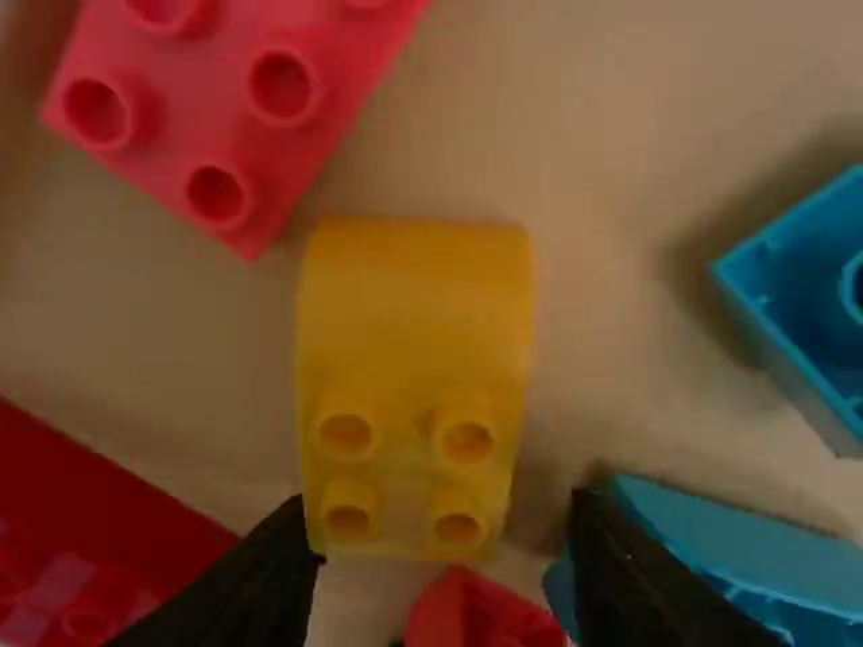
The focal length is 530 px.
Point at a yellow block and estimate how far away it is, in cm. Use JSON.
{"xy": [411, 391], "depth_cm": 7.2}
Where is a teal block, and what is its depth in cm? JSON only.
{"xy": [809, 298], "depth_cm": 7.2}
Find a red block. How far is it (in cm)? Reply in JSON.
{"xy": [231, 109], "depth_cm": 6.8}
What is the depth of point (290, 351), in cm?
9.6
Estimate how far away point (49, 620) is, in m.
0.098
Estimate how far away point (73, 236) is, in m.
0.087
